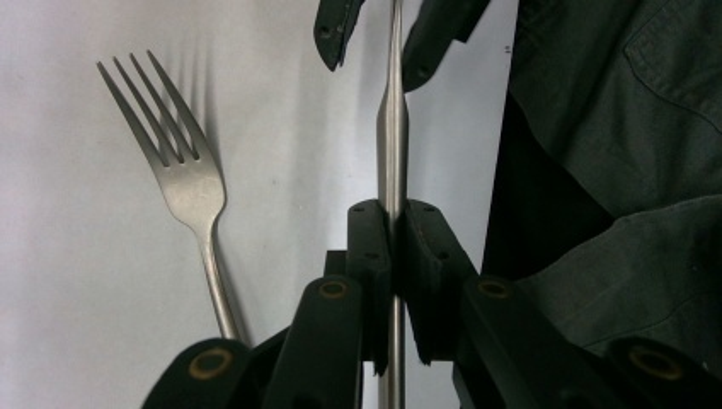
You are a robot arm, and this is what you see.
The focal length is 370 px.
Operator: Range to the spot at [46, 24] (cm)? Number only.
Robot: 13.6
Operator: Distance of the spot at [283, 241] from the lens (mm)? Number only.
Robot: 149
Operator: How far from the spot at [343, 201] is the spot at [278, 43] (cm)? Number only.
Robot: 6.6
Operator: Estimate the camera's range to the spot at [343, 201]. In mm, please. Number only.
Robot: 150
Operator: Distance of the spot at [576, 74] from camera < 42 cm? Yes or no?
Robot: Yes.
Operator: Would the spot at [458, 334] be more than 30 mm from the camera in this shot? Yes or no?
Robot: Yes.
